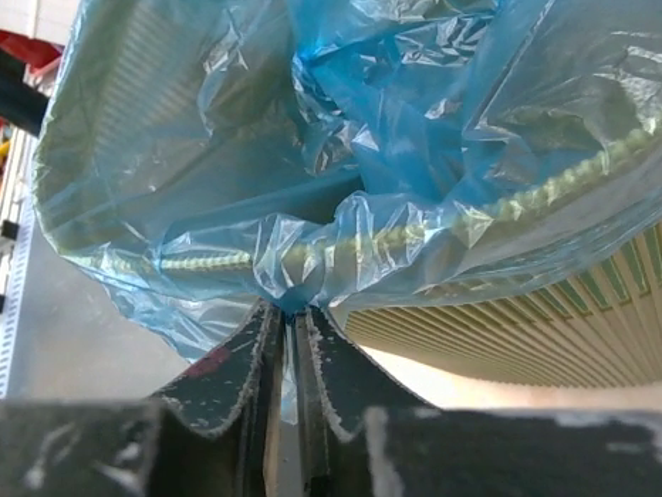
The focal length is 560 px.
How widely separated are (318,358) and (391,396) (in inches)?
0.73

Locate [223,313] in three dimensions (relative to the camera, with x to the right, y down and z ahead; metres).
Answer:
(-0.028, 0.017, 0.147)

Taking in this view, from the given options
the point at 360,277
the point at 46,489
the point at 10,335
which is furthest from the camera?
the point at 10,335

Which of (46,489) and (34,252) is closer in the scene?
(46,489)

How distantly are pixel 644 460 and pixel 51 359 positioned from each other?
74.1 cm

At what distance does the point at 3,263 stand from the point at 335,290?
85.4 centimetres

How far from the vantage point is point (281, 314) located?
0.414 ft

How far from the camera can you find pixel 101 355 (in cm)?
62.1

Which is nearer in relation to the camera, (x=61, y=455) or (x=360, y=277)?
(x=61, y=455)

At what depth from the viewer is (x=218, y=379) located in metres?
0.08

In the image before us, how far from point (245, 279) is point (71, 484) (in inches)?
3.92

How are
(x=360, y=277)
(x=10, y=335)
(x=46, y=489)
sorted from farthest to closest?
1. (x=10, y=335)
2. (x=360, y=277)
3. (x=46, y=489)

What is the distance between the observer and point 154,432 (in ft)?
0.11

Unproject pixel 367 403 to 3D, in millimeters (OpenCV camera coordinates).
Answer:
(5, 21, 76)

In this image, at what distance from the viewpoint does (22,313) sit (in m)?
0.74

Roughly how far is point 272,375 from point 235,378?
0.046 feet

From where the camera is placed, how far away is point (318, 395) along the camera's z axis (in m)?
0.08

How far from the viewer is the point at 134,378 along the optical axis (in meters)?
0.58

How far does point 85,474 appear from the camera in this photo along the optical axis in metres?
0.03

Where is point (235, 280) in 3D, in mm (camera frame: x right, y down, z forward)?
(-23, 7, 131)

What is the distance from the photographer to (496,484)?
0.03 meters

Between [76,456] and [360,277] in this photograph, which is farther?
[360,277]
